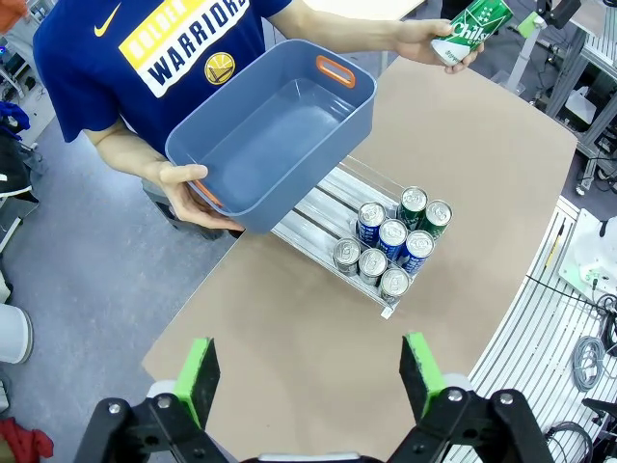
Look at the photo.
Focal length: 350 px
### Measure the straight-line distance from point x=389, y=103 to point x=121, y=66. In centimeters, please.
66.5

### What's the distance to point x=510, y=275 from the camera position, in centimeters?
69.1

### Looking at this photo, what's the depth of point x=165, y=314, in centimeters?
167.6

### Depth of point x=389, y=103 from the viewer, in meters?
0.870

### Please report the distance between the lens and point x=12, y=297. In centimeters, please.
181.4

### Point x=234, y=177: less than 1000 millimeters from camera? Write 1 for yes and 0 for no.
1

